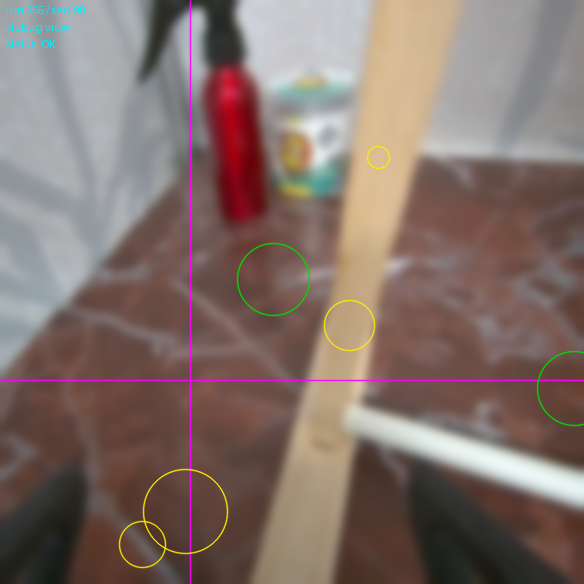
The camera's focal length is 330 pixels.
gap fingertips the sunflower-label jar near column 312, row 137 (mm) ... 266
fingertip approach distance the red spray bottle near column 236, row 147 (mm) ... 227
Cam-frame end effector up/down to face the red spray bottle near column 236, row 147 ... up
